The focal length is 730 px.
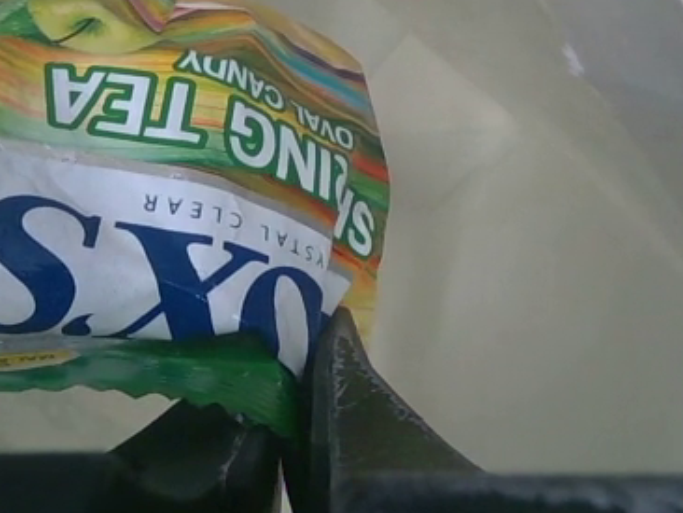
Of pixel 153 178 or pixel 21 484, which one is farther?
pixel 153 178

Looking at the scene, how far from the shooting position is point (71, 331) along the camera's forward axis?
98 mm

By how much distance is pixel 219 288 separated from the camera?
104 millimetres

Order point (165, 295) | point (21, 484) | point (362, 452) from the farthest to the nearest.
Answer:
point (165, 295), point (362, 452), point (21, 484)

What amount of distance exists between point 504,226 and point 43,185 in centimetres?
28.0

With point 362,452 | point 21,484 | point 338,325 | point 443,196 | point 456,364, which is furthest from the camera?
point 456,364

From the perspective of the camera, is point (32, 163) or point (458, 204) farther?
point (458, 204)

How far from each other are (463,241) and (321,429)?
0.894ft

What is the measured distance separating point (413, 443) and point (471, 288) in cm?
28.3

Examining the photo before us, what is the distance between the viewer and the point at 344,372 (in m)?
0.106

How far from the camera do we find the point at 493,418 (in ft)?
1.255

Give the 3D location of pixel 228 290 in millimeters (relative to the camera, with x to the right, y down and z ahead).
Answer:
(-16, 5, 104)

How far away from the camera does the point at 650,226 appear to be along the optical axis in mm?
352

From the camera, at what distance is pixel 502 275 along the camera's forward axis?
1.175 ft

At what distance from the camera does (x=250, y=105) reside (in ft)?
0.371

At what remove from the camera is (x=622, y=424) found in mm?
388

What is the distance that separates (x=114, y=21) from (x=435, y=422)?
12.23 inches

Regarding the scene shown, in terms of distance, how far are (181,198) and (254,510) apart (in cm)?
4.3

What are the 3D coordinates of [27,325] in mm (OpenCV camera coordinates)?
(-41, 9, 96)

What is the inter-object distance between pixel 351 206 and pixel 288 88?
0.024m

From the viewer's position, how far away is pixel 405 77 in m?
0.327

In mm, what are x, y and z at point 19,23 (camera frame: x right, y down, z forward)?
(-47, -34, 103)

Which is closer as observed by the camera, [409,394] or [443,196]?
[443,196]
